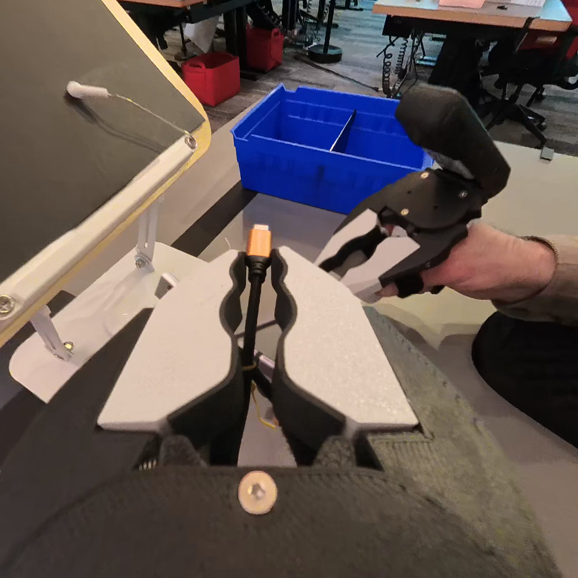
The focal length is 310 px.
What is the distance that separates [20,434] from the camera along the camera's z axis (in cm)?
26.2

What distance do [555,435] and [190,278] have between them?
37.2 cm

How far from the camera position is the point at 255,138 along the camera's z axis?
0.429 metres

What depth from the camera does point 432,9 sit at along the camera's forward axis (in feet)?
4.366

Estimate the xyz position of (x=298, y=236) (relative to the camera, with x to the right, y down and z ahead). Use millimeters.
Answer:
(9, -79, 455)

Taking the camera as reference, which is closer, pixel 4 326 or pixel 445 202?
pixel 4 326

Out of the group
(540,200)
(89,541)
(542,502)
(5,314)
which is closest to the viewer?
(89,541)

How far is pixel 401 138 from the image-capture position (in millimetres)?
561

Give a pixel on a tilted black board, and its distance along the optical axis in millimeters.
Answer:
(12, 91), 180 millimeters

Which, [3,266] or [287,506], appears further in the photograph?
[3,266]

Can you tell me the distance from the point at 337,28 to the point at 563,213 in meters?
5.129

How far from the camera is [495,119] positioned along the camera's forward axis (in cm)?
226.9

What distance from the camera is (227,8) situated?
2.071m

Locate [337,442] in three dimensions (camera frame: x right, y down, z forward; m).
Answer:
(0.009, 0.029, 0.061)

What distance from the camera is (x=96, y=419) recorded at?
60mm

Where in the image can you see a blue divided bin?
(325, 147)

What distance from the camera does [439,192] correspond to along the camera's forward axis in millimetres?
262

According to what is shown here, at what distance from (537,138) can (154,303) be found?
9.623 ft

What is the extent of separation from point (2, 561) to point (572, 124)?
357.3 cm
